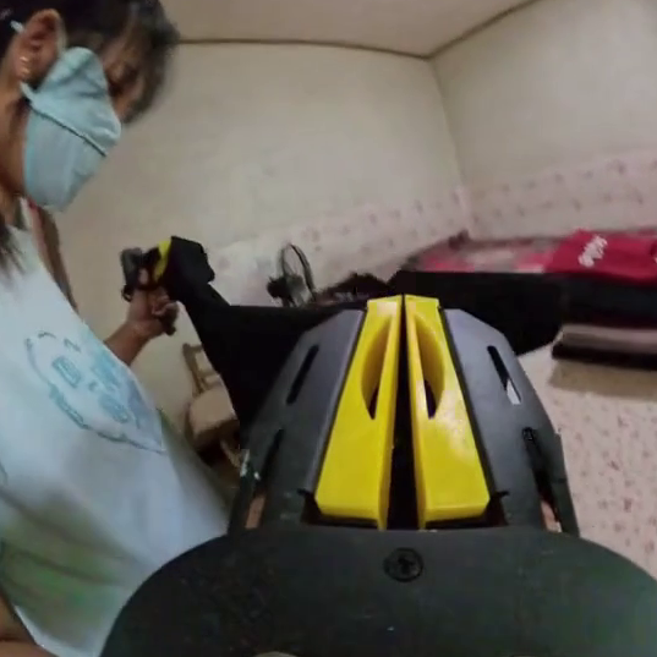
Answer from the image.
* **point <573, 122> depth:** 6.3 feet.
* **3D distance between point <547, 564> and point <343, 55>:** 11.0 feet.
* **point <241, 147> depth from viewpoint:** 7.3 feet.
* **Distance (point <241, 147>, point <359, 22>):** 4.5 feet.
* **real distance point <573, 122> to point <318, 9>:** 7.0 feet.
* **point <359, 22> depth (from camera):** 6.7 feet.
